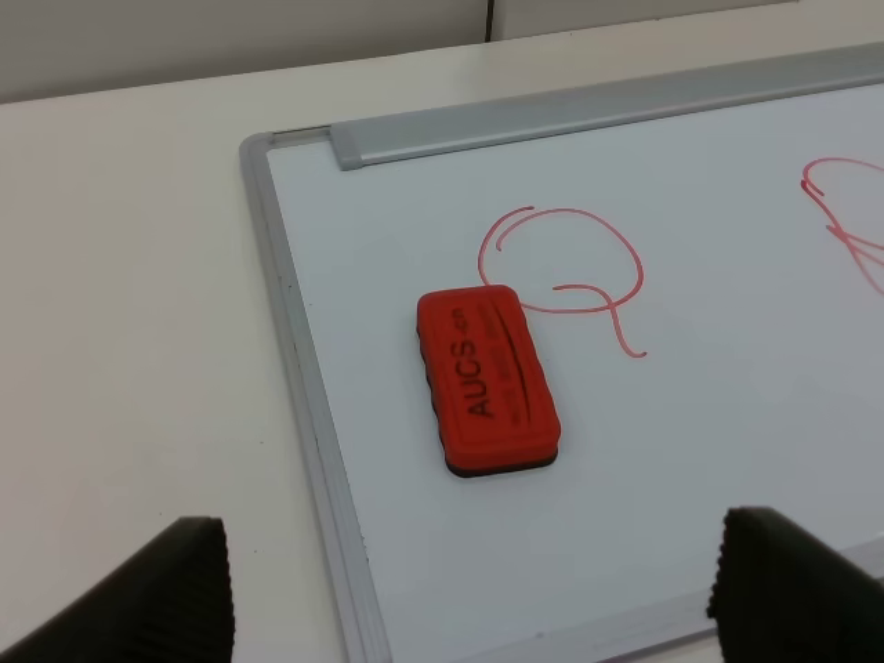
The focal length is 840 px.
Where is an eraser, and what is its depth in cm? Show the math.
Location: (486, 379)
Endpoints: (430, 391), (540, 367)
Span in the image = √((540 - 430)² + (391 - 367)²) = 113 px
True span ≈ 5.9 cm
Depth = focal length · true span / span in the image = 840 · 5.9 / 113 = 43.9 cm
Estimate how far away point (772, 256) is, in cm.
52.4
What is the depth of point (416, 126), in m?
0.593
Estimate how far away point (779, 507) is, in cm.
41.2
